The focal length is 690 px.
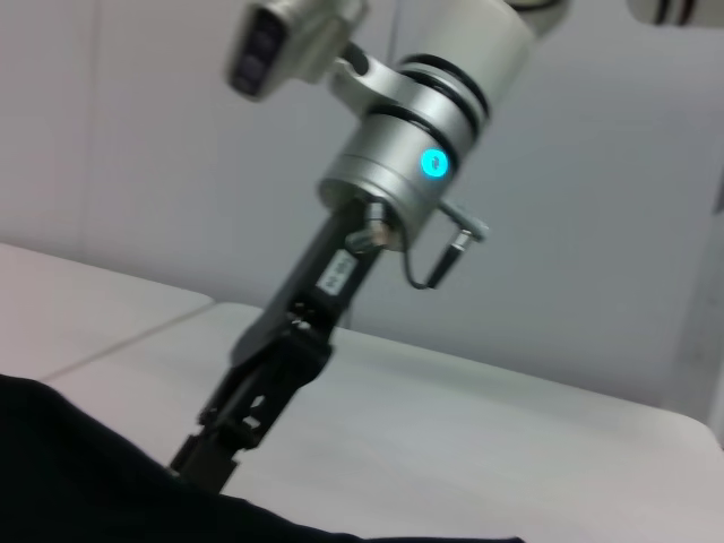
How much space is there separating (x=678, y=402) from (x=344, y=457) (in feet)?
1.548

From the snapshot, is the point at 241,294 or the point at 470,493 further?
the point at 241,294

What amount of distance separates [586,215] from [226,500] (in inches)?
21.10

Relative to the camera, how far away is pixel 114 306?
0.773 m

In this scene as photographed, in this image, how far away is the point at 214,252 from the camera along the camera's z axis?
35.17 inches

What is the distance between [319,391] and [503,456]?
0.572 ft

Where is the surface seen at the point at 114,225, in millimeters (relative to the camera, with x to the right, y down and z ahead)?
(-314, -65, 911)

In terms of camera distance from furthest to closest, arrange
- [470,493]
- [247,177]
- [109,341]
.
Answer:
1. [247,177]
2. [109,341]
3. [470,493]

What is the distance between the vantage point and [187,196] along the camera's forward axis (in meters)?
0.883

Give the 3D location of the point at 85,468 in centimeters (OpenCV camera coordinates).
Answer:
(-16.8, 12.1, 43.5)

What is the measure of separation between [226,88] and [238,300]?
0.266 metres

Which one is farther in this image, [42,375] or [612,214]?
[612,214]

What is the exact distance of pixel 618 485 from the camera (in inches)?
21.83

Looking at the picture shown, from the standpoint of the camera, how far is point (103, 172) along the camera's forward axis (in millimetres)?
896

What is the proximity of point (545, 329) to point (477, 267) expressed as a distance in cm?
10.9

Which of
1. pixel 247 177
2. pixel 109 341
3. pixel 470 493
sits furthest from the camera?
pixel 247 177

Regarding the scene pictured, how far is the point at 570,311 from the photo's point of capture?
0.811 meters

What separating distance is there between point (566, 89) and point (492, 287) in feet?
0.779

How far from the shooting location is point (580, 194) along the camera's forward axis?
0.781m

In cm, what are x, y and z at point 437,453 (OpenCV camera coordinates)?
(6.7, 14.3, 55.6)

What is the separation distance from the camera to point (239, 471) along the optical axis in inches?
18.76

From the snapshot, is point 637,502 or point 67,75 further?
point 67,75

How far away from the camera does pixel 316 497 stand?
46.1 cm
